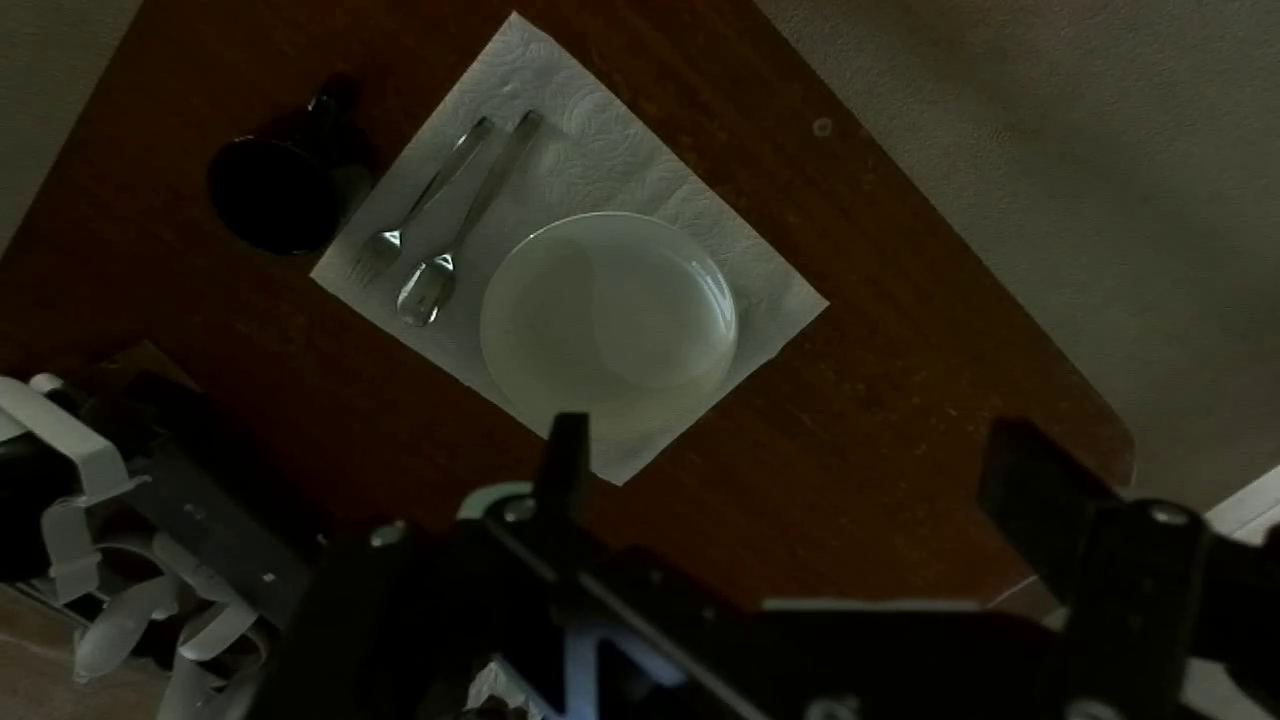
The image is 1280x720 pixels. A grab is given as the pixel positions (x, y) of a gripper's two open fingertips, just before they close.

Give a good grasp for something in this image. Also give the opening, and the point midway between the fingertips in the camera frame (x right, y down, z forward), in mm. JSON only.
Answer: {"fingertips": [[264, 115], [346, 232]], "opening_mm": 90, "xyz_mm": [-231, -128, 506]}

